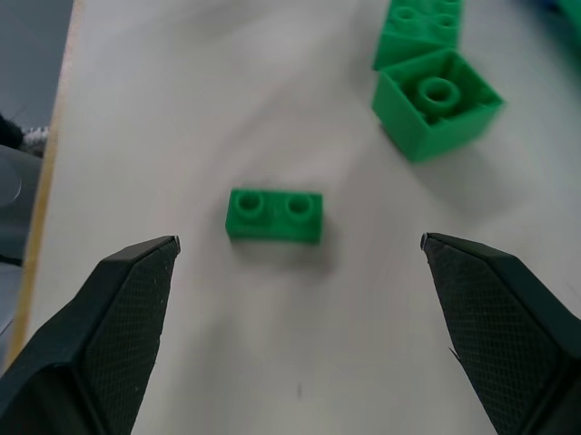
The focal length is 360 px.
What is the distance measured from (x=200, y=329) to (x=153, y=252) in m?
0.05

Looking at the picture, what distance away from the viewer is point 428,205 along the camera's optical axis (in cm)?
13.9

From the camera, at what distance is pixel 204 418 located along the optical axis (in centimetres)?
10.5

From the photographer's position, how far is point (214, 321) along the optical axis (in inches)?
4.76

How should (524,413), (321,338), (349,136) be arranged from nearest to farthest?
(524,413) → (321,338) → (349,136)

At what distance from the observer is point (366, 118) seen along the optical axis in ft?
0.53

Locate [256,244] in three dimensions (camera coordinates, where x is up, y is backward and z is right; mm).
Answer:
(-10, -134, -11)

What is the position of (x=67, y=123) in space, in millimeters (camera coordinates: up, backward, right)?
(41, -157, -97)

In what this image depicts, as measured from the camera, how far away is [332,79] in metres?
0.17

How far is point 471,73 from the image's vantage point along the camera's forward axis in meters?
0.14

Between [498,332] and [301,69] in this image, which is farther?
[301,69]

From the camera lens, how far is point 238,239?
0.443 ft

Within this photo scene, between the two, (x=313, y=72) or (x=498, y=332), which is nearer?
(x=498, y=332)

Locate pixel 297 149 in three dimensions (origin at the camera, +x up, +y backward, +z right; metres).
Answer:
(0.029, -0.153, 0.005)

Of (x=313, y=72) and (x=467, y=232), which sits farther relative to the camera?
(x=313, y=72)

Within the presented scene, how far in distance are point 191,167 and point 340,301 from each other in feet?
0.27

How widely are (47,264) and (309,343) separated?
0.323ft

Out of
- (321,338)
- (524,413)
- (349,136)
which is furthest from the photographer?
(349,136)

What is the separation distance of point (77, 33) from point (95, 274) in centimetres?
16.7

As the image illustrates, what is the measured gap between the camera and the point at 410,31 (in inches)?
5.89

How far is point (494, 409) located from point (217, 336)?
0.08 meters

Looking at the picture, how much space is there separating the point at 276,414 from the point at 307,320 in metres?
0.03

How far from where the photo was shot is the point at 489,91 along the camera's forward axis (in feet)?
0.43
